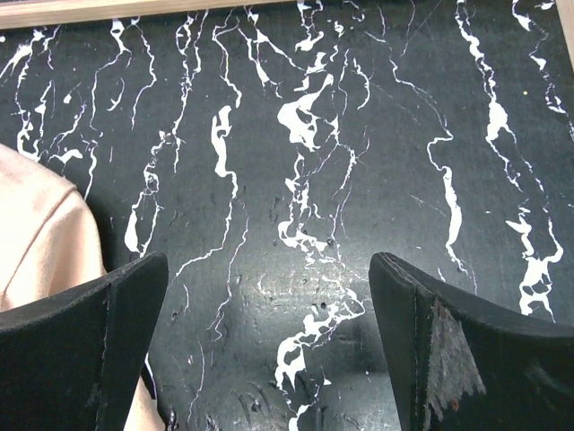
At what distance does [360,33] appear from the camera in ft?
0.822

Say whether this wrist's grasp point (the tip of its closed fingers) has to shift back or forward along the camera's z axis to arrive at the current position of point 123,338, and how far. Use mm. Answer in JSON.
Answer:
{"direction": "back", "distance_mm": 43}

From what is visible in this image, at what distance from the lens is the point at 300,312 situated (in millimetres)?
202

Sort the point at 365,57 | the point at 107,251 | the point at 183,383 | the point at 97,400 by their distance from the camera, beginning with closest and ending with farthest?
the point at 97,400 → the point at 183,383 → the point at 107,251 → the point at 365,57

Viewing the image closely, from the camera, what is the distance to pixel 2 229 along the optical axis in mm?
170

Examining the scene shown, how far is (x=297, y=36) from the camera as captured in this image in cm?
25.5

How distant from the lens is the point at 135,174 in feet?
0.775

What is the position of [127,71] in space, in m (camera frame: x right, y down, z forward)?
(-0.119, -0.110, 0.261)

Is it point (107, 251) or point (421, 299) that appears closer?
point (421, 299)

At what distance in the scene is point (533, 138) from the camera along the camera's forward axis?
0.217m

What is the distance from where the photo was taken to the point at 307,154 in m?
0.228

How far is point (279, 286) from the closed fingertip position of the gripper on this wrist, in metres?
0.062

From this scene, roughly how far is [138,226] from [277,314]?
0.346 feet

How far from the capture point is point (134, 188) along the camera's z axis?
0.766 feet

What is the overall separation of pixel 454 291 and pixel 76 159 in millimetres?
250

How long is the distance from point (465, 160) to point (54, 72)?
0.304 m

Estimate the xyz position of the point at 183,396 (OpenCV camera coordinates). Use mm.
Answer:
(-58, 99, 195)

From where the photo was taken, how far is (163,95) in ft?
0.827

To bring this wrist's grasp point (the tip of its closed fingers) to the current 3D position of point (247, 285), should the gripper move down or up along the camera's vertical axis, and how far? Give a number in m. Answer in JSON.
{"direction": "down", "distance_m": 0.023}

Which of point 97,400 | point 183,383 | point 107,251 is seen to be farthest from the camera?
point 107,251

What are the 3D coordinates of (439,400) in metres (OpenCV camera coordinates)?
(0.038, 0.045, 0.087)

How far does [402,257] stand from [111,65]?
25.0 centimetres

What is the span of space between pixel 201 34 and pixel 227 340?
0.720 feet

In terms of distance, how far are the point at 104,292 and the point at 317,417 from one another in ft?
0.452

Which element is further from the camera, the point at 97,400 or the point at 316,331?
the point at 316,331

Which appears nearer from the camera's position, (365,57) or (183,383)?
(183,383)

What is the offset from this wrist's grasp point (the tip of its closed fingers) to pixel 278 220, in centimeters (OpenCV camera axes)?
(0.2, -1.6, 6.9)
